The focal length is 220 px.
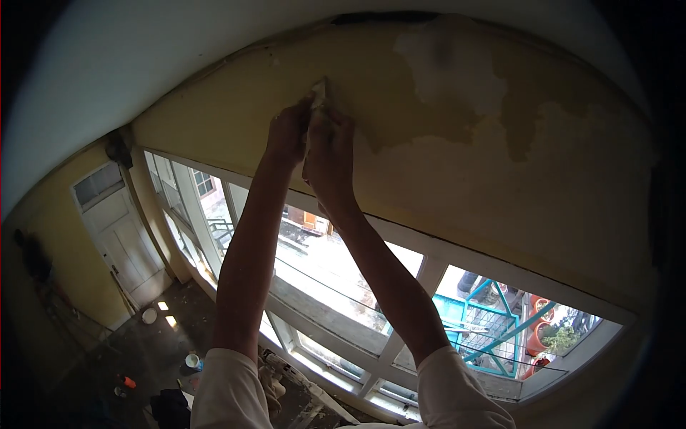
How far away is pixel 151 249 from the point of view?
2.38 m

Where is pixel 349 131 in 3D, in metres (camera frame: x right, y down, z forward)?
(0.023, -0.102, 0.246)

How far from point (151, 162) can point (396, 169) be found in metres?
2.59

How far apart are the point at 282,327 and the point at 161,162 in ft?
5.64

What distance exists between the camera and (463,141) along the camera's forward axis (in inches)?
8.81

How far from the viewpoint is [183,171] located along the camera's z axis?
1.12 meters

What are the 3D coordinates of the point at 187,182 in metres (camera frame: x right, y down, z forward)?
(-0.921, -0.221, 1.188)

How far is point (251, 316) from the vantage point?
246 mm

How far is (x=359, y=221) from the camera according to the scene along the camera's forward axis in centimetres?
22.8

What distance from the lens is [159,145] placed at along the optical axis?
965mm

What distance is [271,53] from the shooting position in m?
0.30

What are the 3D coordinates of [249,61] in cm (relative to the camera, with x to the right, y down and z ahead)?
(-16.0, -30.7, 33.4)

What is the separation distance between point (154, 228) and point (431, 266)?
3.25 meters

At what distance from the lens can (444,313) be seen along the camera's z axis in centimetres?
148.5

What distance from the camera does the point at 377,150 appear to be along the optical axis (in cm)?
30.4
